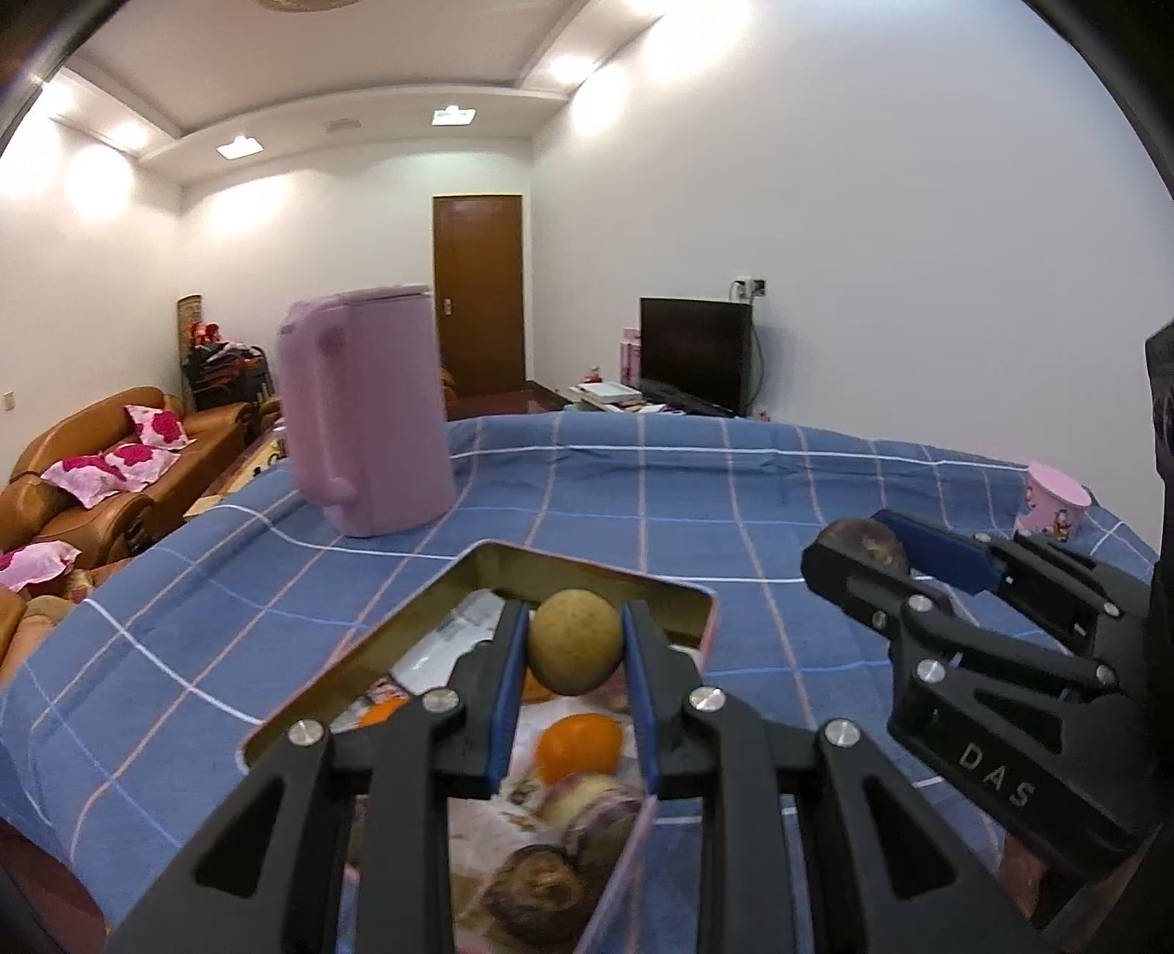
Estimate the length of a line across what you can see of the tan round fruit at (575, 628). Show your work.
Real size ≈ 2.7 cm
Edges: (575, 588), (575, 696)
Apparent size = 696 − 588 = 108 px
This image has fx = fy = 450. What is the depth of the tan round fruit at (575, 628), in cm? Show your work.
Distance from the camera = focal length × real size ÷ apparent size = 450 × 2.7 ÷ 108 = 11.2 cm
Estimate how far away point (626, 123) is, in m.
1.990
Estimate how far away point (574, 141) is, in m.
2.626
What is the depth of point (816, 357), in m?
1.368
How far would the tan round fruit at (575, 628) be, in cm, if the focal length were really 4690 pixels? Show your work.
Distance from the camera = focal length × real size ÷ apparent size = 4690 × 2.7 ÷ 108 = 117.2 cm
